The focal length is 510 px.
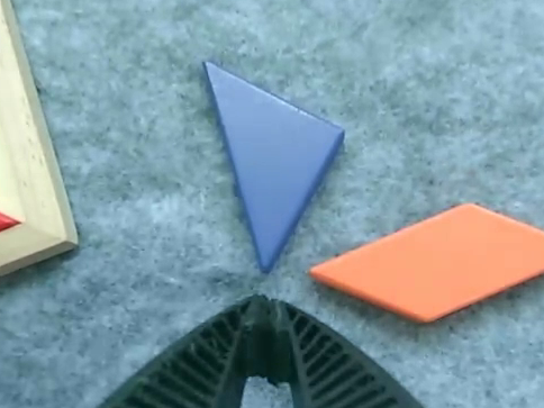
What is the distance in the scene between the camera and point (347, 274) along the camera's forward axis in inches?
5.55

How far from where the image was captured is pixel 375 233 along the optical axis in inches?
5.95

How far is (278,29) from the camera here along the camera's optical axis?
17.0 cm

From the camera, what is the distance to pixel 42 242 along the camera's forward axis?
0.150m

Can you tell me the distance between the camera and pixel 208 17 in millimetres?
172

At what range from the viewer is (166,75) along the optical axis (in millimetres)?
168

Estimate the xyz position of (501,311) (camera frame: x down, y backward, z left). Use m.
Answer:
(0.031, -0.144, -0.067)

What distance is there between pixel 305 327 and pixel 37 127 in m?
0.105

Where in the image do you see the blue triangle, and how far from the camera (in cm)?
[271, 152], 15.0 cm

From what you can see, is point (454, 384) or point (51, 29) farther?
point (51, 29)

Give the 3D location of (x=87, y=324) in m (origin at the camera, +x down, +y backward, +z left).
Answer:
(0.035, -0.149, 0.053)

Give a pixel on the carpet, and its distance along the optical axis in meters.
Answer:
[492, 57], 0.163 meters

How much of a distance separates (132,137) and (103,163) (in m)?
0.012

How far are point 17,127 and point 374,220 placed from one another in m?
0.113

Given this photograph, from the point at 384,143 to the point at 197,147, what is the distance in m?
0.059

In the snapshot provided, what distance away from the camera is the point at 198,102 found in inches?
6.48

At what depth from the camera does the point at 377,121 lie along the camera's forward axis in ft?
0.525

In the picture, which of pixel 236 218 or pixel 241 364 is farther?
pixel 236 218

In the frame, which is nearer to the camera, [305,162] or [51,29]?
[305,162]
